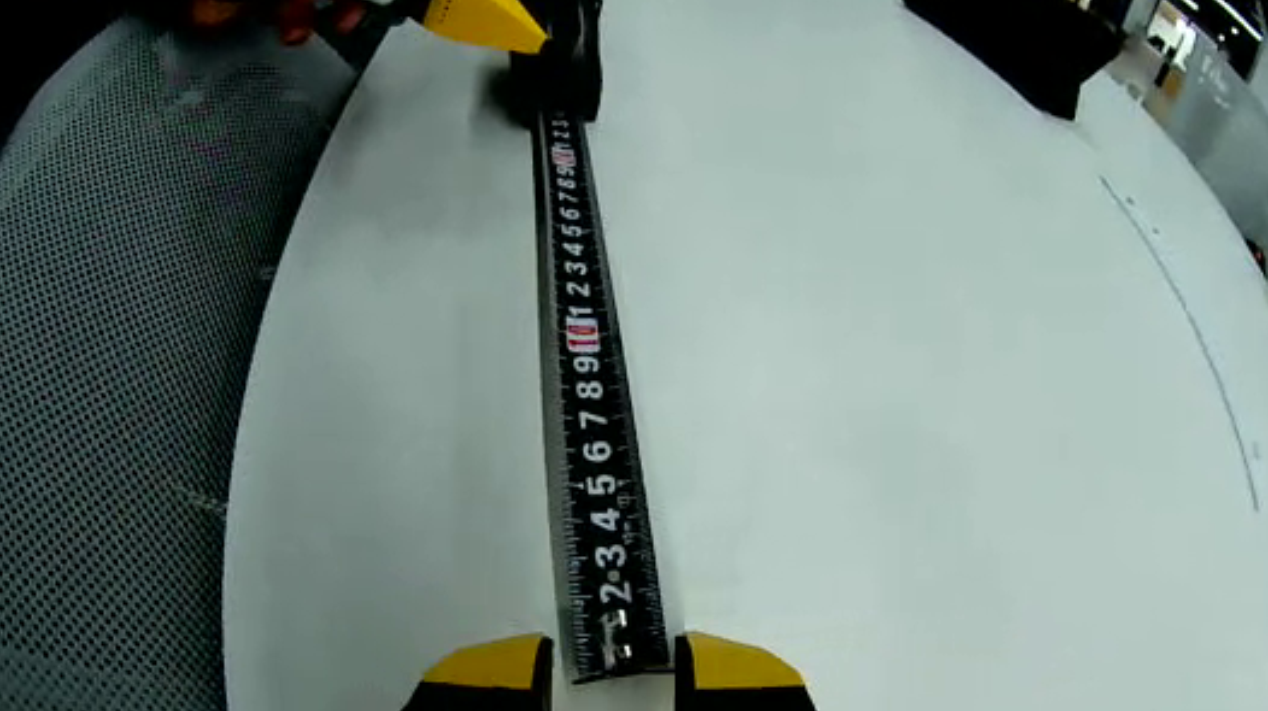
Query: Tell me if the black tape measure is wider than 0.4 in. (Y/N)
Result: Y
